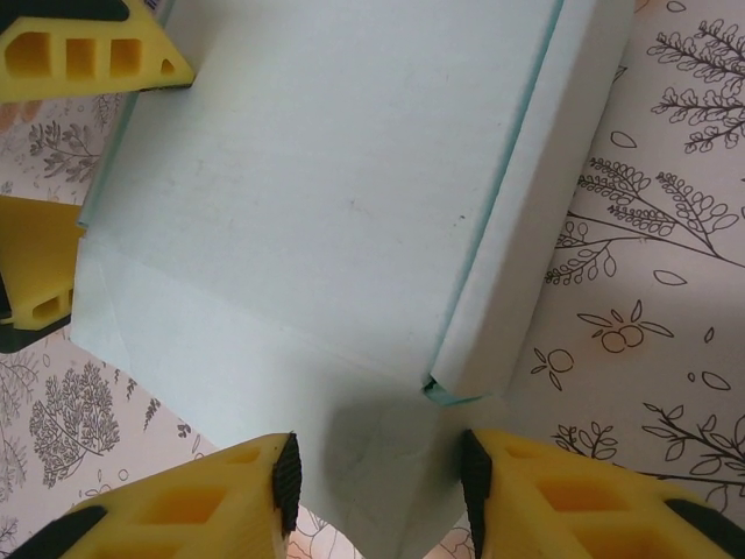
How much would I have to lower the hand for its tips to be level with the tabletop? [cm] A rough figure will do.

The drop is 3 cm.

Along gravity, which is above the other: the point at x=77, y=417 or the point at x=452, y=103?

The point at x=452, y=103 is higher.

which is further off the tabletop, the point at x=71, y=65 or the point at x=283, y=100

The point at x=71, y=65 is higher.

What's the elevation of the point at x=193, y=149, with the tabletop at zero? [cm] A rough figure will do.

Its height is 4 cm.

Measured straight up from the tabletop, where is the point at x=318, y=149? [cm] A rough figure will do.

It's 4 cm up.

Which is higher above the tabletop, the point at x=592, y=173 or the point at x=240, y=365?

It's the point at x=240, y=365.

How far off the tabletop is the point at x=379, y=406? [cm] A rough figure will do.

It's 4 cm up.

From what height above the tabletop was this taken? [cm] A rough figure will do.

The camera is at 12 cm.

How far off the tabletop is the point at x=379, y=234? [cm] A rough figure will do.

Its height is 4 cm.

